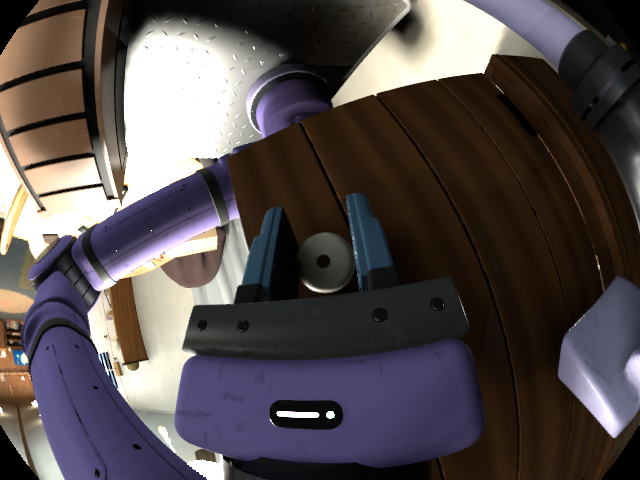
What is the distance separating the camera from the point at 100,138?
0.180 m

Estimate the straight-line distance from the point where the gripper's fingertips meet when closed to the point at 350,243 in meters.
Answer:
0.030

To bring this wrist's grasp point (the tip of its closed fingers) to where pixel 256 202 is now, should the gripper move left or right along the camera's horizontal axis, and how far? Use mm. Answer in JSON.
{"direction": "left", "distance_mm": 52}

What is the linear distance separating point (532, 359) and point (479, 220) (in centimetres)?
12.6

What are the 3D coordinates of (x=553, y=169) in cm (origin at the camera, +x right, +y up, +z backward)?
(23.1, 7.0, -12.4)

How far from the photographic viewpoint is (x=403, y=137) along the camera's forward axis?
0.524 feet

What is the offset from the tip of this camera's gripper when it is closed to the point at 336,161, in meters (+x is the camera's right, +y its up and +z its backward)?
(0.012, 0.053, -0.035)

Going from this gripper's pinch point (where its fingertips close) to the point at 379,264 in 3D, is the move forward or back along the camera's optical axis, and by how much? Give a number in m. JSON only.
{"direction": "back", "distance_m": 0.052}

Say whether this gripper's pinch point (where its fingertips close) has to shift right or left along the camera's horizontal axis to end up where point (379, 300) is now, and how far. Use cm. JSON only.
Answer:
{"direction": "right", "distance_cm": 1.7}

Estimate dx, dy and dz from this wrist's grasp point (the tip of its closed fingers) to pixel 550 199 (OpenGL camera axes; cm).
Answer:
(20.8, 2.8, 1.0)

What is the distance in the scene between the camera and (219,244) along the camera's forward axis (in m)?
1.675

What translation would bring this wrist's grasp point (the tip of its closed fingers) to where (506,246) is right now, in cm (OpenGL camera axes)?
(13.9, -1.4, 0.5)

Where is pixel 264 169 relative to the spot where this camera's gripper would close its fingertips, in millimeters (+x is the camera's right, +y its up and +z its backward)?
(-47, 51, -46)

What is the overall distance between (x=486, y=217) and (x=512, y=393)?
5.73 inches

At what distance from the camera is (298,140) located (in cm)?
17.8

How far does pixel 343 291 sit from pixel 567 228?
0.219 meters

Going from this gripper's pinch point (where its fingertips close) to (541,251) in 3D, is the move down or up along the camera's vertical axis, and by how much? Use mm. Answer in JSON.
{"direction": "down", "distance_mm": 18}

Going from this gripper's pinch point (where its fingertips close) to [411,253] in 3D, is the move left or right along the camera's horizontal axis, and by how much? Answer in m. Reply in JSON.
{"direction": "right", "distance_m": 0.061}

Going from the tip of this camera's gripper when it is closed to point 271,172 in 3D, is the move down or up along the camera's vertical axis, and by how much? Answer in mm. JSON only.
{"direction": "up", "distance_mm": 47}

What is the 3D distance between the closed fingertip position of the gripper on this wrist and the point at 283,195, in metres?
0.054
